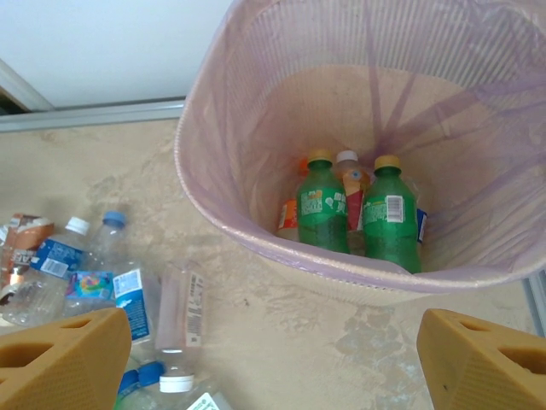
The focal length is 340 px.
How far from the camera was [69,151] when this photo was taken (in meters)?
0.63

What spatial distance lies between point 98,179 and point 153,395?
0.37 meters

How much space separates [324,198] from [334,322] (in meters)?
0.18

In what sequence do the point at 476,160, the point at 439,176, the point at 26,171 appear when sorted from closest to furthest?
the point at 476,160 → the point at 439,176 → the point at 26,171

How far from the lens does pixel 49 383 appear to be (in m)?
0.06

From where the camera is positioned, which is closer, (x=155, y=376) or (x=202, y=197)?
(x=202, y=197)

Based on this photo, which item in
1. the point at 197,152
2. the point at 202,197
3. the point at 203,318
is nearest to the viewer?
the point at 202,197

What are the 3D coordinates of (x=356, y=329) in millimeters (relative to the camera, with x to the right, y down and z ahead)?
(112, 165, 438)

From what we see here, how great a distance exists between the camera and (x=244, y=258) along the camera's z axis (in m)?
0.50

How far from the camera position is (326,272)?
0.610 feet

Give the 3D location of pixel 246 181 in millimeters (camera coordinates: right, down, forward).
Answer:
(-26, -22, 347)

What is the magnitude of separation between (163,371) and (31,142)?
0.53 m

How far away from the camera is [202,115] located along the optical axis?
0.820 ft

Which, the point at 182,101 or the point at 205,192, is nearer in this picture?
the point at 205,192

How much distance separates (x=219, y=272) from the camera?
496mm

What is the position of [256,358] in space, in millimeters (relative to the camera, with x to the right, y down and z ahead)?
(-19, 205, 442)

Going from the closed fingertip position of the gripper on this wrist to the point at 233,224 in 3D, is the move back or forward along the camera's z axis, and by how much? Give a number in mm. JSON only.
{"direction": "forward", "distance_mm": 104}

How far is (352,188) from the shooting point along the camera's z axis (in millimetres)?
439

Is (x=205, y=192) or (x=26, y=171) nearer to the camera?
(x=205, y=192)

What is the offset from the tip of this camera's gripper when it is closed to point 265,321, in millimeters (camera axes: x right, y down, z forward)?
(-8, 128, 365)

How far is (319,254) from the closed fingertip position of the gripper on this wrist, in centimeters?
9.1

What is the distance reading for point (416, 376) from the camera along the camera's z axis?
0.41 metres

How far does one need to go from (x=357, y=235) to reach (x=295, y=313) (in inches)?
5.46

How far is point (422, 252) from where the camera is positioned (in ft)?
1.35

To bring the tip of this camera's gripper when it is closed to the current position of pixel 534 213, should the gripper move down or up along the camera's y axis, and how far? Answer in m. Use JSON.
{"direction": "up", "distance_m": 0.027}

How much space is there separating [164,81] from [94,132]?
6.73 inches

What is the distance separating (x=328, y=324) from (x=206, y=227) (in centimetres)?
23.0
